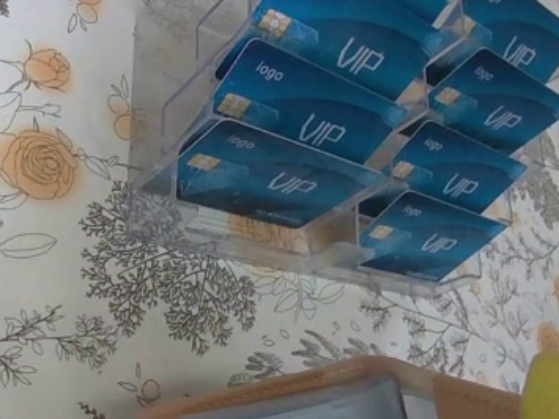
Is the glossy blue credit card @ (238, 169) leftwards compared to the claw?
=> No.
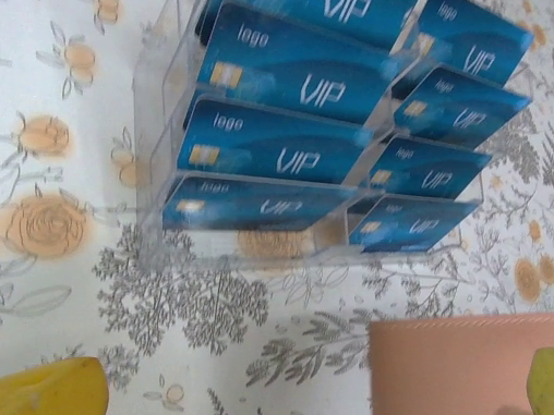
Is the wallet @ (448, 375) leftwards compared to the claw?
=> No.
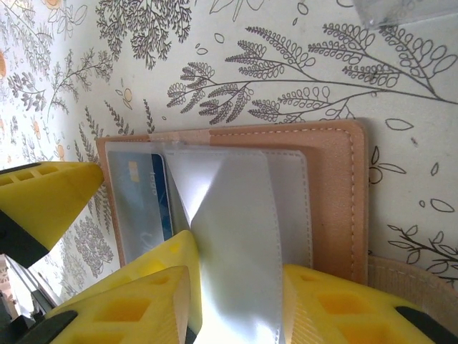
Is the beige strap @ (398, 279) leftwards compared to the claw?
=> No.
